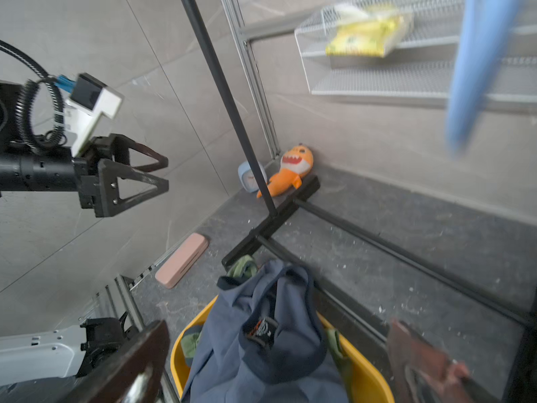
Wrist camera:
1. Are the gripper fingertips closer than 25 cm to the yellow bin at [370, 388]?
no
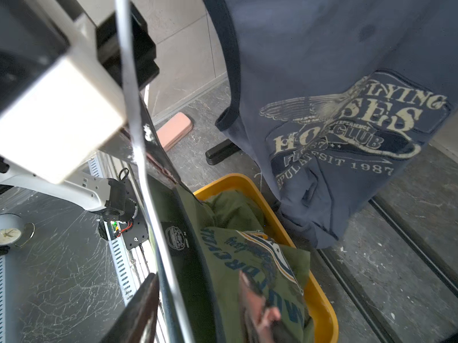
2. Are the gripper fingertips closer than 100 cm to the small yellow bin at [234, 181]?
yes
